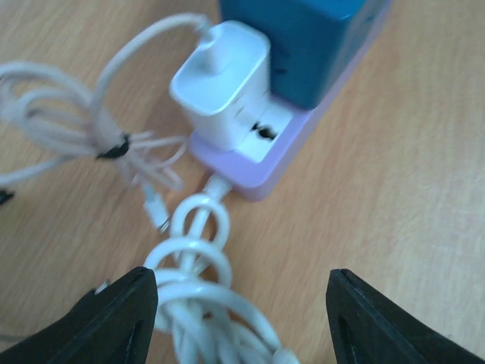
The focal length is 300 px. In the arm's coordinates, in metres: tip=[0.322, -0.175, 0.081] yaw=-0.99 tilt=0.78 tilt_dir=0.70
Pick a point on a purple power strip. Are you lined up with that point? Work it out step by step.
Purple power strip: at (255, 180)
Where the gripper would land if lowered straight down: (257, 282)
Error right in the picture ≈ 0.001 m
Error up in the picture ≈ 0.049 m
Picture right, in the arm's axes = (cos(yaw), sin(yaw)) = (cos(-0.99), sin(-0.99)) = (0.549, -0.836)
Picture up, in the arm's axes = (-sin(yaw), cos(yaw)) = (0.836, 0.549)
Move = error right * picture right + error up * picture up = 0.001 * (0.549, -0.836) + 0.049 * (0.836, 0.549) = (0.042, 0.026) m
Target = tip + move = (0.322, -0.175) + (0.042, 0.026) = (0.364, -0.149) m
Length of the move = sqrt(0.042^2 + 0.026^2) = 0.049 m
Lined up (within 0.02 m)? 0.049 >= 0.02, so no
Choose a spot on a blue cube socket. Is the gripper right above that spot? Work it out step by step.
Blue cube socket: at (315, 36)
Where the gripper would land if lowered straight down: (257, 282)
Error right in the picture ≈ 0.027 m
Error up in the picture ≈ 0.087 m
Picture right, in the arm's axes = (cos(yaw), sin(yaw)) = (cos(-0.99), sin(-0.99)) = (0.549, -0.836)
Picture up, in the arm's axes = (-sin(yaw), cos(yaw)) = (0.836, 0.549)
Move = error right * picture right + error up * picture up = 0.027 * (0.549, -0.836) + 0.087 * (0.836, 0.549) = (0.088, 0.025) m
Target = tip + move = (0.322, -0.175) + (0.088, 0.025) = (0.410, -0.150) m
Length of the move = sqrt(0.088^2 + 0.025^2) = 0.091 m
Lined up (within 0.02 m)? 0.091 >= 0.02, so no
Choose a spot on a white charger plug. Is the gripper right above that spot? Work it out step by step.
White charger plug: at (220, 87)
Where the gripper would land if lowered straight down: (257, 282)
Error right in the picture ≈ -0.010 m
Error up in the picture ≈ 0.075 m
Picture right, in the arm's axes = (cos(yaw), sin(yaw)) = (cos(-0.99), sin(-0.99)) = (0.549, -0.836)
Picture up, in the arm's axes = (-sin(yaw), cos(yaw)) = (0.836, 0.549)
Move = error right * picture right + error up * picture up = -0.010 * (0.549, -0.836) + 0.075 * (0.836, 0.549) = (0.057, 0.050) m
Target = tip + move = (0.322, -0.175) + (0.057, 0.050) = (0.379, -0.125) m
Length of the move = sqrt(0.057^2 + 0.050^2) = 0.076 m
Lined up (within 0.02 m)? 0.076 >= 0.02, so no
